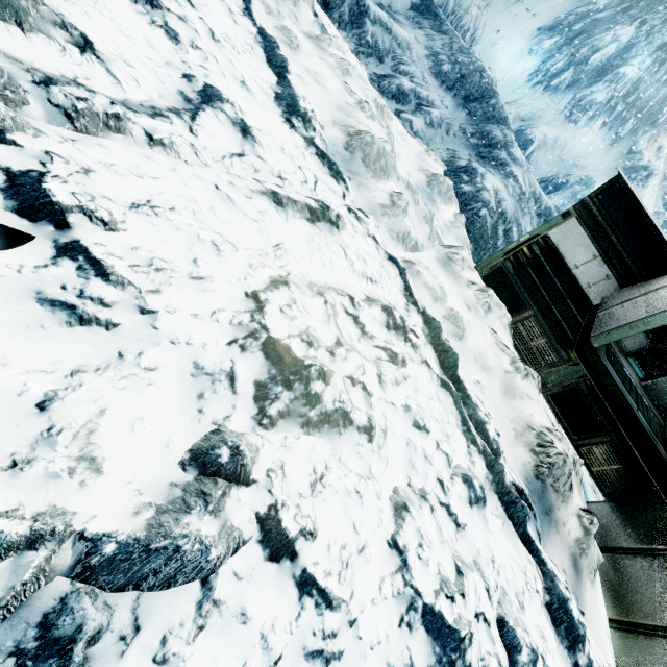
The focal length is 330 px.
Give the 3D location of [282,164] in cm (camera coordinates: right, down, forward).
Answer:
(-69, -232, 457)

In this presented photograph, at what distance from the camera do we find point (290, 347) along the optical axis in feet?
8.68

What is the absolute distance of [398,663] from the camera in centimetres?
221

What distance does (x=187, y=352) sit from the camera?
2158 mm

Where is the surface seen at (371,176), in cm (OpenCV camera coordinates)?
(78, -323, 686)

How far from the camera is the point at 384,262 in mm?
5949

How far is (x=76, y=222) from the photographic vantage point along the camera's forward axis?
6.38ft

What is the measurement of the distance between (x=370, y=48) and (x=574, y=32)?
78.1ft

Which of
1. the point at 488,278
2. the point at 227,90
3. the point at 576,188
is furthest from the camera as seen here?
the point at 576,188

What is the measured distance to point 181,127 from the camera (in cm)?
323

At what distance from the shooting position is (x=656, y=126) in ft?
85.5

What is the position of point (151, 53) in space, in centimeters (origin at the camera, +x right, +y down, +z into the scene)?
(-199, -306, 365)

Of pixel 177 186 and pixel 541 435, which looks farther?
pixel 541 435

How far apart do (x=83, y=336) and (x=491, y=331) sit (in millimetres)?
7758

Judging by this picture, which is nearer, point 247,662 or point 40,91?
point 247,662

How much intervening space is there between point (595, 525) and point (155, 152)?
29.1 feet

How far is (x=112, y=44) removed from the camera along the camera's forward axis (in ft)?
10.3

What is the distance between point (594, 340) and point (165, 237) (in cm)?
582

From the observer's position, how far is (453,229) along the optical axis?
422 inches

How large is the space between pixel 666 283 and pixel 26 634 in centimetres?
855

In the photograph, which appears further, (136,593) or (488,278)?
(488,278)

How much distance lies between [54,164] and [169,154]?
1298 mm

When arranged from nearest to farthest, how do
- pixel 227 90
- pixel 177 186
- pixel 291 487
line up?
pixel 291 487 → pixel 177 186 → pixel 227 90
